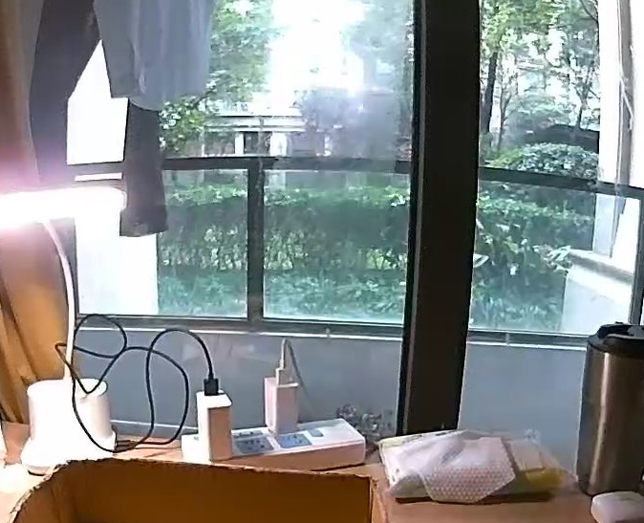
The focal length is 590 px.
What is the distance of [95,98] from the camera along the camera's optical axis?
2.389ft

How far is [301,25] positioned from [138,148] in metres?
0.259

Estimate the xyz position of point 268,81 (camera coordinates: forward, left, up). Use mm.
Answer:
(731, 66, 232)

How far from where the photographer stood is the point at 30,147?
1.937 feet

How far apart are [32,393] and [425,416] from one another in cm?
46.9

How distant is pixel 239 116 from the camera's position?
2.417 ft

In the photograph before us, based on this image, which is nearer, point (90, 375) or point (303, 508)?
point (303, 508)

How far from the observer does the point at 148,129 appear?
2.338 ft

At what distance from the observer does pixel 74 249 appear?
24.82 inches

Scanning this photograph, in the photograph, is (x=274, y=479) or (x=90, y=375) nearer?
(x=274, y=479)

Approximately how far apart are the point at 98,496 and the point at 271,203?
0.429m

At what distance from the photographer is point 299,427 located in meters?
0.633

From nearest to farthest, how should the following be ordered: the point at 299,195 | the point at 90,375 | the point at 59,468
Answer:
the point at 59,468 → the point at 90,375 → the point at 299,195

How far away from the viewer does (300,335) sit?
30.29 inches

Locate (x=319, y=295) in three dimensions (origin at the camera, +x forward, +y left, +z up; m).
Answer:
(0.765, 0.003, -0.044)

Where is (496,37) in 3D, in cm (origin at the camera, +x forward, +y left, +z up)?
(92.5, -29.3, 38.9)

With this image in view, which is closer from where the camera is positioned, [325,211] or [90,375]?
[90,375]

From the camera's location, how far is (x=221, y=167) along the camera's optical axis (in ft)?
2.444

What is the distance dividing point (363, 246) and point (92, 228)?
359 mm

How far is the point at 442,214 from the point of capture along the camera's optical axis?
680 mm

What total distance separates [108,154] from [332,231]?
31.2 cm

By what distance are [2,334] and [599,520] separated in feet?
2.181

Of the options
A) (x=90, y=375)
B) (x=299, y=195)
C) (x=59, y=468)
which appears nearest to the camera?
(x=59, y=468)
